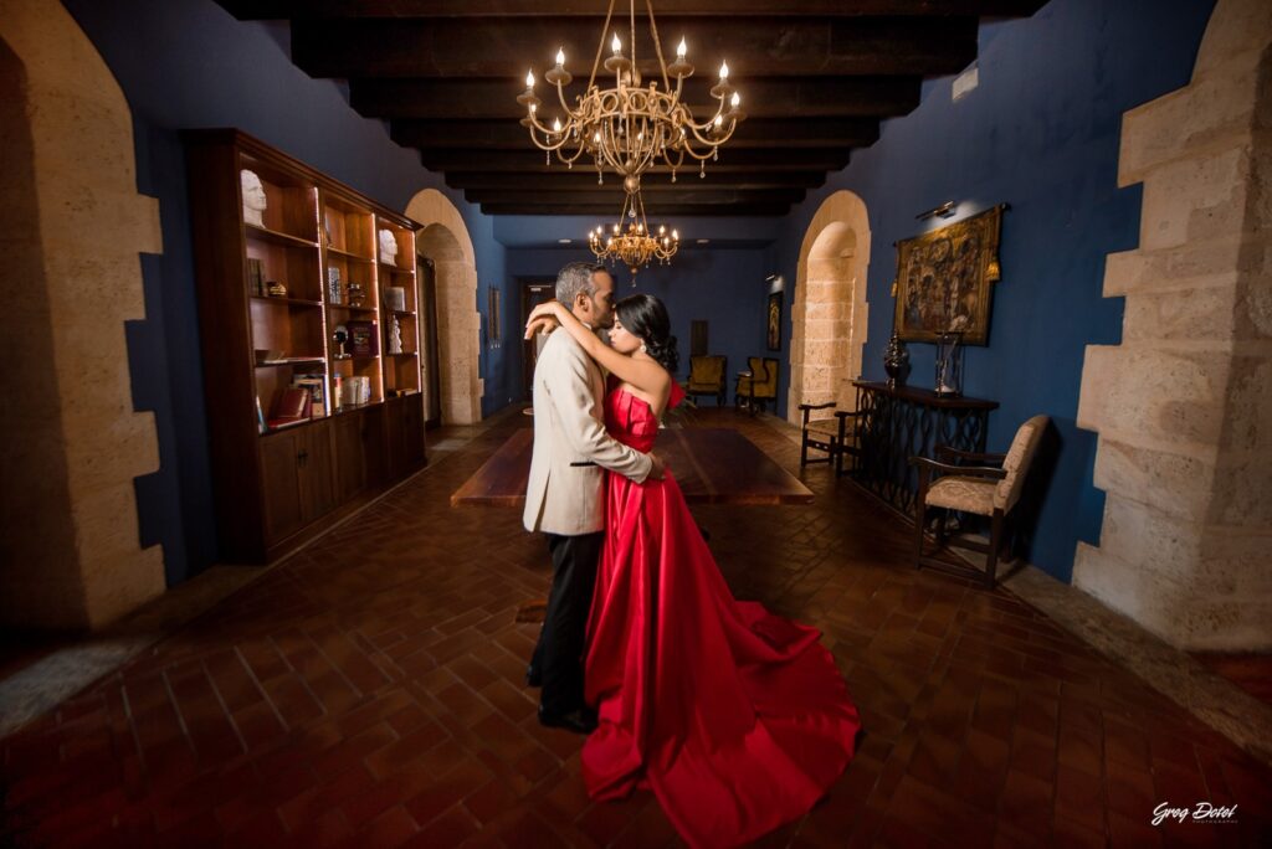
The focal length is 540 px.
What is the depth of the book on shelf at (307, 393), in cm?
373.2
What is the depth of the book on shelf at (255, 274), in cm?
327.3
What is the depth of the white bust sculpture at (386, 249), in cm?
484.0
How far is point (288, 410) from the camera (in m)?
3.566
